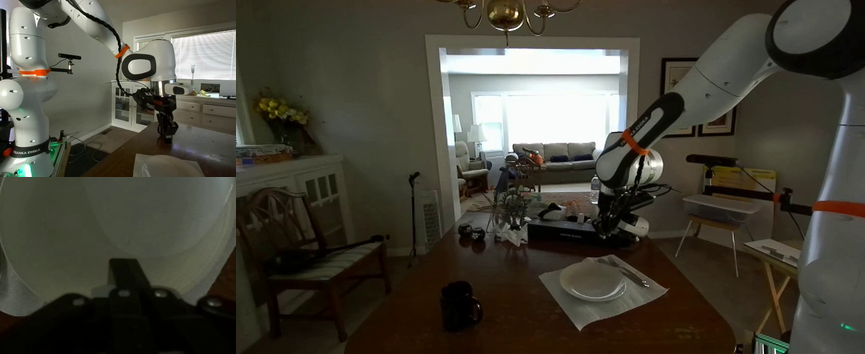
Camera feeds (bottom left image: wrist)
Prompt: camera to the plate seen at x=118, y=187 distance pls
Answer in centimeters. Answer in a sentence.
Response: In camera coordinates, the plate seen at x=118, y=187 has a depth of 30.9 centimeters.

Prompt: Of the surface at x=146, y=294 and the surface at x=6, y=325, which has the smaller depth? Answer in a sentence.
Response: Comparing how far the surface at x=146, y=294 and the surface at x=6, y=325 are from the camera, the nearer is the surface at x=146, y=294.

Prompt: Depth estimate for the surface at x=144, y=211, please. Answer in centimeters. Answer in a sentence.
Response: The camera's distance to the surface at x=144, y=211 comes out to 32.6 centimeters.

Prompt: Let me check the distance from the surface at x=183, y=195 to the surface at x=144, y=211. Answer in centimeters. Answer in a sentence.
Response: The segment joining the surface at x=183, y=195 and the surface at x=144, y=211 has a length of 3.8 centimeters.

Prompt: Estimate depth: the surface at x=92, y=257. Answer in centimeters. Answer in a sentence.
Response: Relative to the camera, the surface at x=92, y=257 sits at a depth of 34.1 centimeters.

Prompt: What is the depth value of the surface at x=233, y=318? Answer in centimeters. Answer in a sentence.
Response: Measured from the camera, the surface at x=233, y=318 is 12.1 centimeters away.

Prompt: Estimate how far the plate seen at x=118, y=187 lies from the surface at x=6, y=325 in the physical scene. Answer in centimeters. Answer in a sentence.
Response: The segment joining the surface at x=6, y=325 and the plate seen at x=118, y=187 has a length of 21.3 centimeters.

